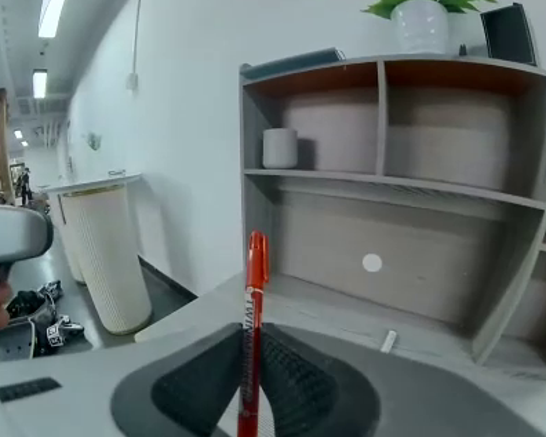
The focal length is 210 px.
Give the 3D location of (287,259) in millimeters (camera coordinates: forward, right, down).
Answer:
(666, 48, 134)

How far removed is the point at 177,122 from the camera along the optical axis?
0.848 meters

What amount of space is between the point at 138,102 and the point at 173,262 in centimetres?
101.5

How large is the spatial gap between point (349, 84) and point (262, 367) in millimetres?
543

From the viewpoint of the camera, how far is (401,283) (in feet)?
1.593

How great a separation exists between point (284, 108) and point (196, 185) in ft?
1.653

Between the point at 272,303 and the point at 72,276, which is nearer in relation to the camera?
the point at 272,303

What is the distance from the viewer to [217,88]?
0.679 metres

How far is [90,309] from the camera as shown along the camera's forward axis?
0.926m

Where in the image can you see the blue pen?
[389,342]

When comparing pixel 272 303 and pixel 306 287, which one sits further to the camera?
pixel 306 287

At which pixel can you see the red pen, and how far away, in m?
[253, 345], 0.101 m

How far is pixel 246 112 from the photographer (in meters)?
0.473

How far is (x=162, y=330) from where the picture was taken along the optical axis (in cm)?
40.4

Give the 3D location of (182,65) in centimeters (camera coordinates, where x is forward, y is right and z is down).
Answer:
(75.5, -38.6, -68.7)

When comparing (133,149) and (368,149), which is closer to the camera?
(368,149)

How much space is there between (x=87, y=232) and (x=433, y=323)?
121.2 centimetres

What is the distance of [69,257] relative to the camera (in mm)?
1109

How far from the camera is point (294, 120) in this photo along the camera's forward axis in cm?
55.3
